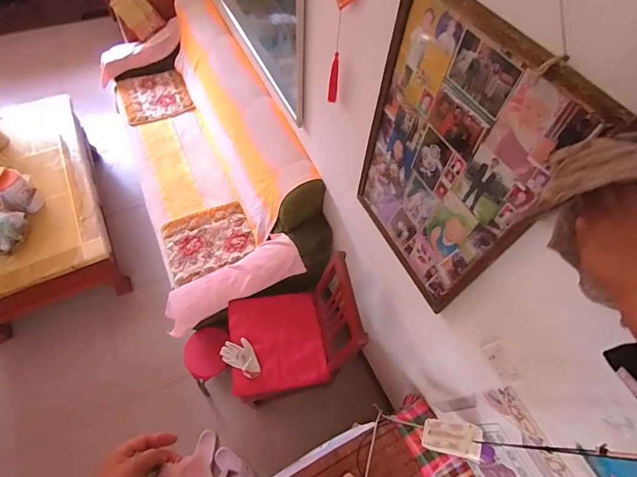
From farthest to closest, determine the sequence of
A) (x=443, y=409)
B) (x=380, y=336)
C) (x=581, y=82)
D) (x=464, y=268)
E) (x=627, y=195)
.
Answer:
(x=380, y=336) > (x=443, y=409) > (x=464, y=268) > (x=581, y=82) > (x=627, y=195)

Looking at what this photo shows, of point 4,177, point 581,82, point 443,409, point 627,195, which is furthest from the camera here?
point 4,177

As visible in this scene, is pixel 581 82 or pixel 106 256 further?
pixel 106 256

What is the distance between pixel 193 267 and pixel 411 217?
115.6cm

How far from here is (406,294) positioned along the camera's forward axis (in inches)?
40.57

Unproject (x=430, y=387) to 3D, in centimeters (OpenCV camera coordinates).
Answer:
(36.0, 48.0, 111.1)

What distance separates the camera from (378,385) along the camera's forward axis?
1.549 m

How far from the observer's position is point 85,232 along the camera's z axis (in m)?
1.630

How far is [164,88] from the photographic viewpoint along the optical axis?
7.474ft

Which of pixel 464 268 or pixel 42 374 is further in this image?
pixel 42 374

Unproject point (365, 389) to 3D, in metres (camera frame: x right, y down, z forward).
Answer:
(0.214, 0.691, 1.580)

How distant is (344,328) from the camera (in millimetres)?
1220

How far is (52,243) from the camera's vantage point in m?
1.714

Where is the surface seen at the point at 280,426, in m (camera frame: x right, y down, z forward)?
(-0.177, 0.890, 1.631)

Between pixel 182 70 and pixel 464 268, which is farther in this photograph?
pixel 182 70

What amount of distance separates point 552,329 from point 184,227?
62.72 inches

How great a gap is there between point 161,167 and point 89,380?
120.9 cm

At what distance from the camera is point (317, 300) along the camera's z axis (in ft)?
4.657

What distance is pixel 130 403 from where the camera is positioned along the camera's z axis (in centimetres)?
183.0

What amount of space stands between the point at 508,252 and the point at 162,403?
191.6cm

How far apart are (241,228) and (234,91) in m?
0.746

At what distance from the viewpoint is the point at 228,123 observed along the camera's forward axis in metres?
1.775

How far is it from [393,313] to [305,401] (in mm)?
761
